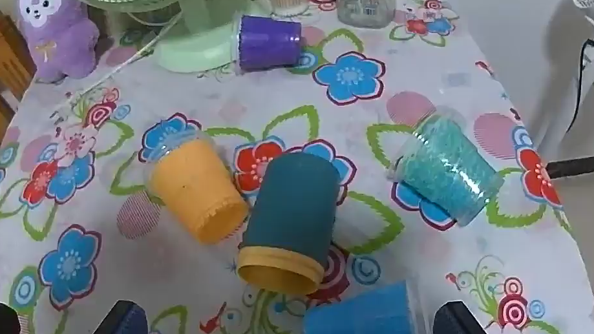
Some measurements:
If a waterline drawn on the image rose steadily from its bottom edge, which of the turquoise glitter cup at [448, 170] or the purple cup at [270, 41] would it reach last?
the purple cup

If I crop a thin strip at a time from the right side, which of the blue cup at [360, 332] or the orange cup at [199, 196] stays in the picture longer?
the orange cup

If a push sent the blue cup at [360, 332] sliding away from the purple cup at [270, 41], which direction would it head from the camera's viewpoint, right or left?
right

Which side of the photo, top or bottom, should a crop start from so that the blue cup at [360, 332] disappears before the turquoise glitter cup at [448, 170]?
bottom

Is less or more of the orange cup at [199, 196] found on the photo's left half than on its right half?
more

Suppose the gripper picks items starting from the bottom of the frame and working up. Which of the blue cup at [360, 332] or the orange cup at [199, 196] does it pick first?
the blue cup

